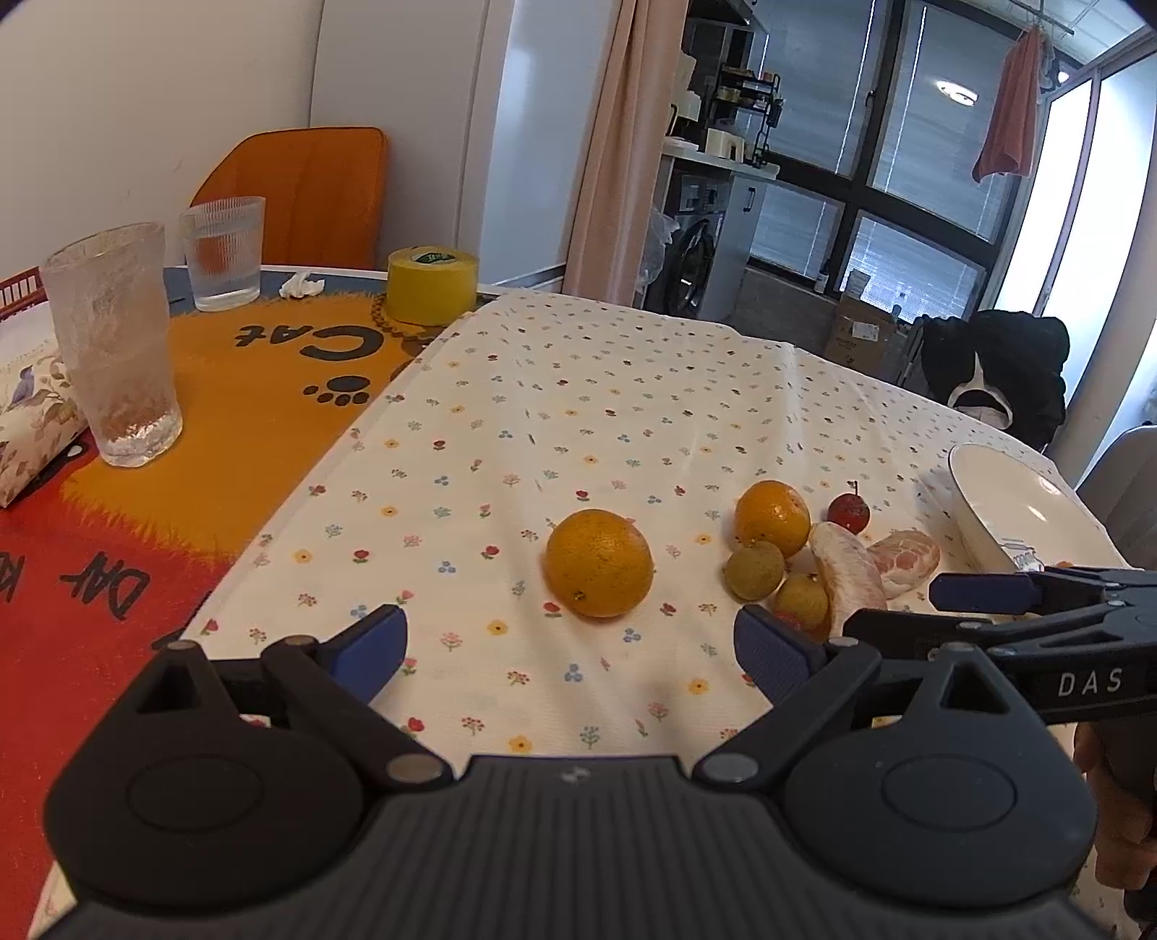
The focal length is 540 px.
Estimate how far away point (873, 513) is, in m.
0.31
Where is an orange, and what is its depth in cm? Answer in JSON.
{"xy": [596, 562], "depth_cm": 19.7}
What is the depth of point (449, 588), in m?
0.21
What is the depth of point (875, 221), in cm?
220.9
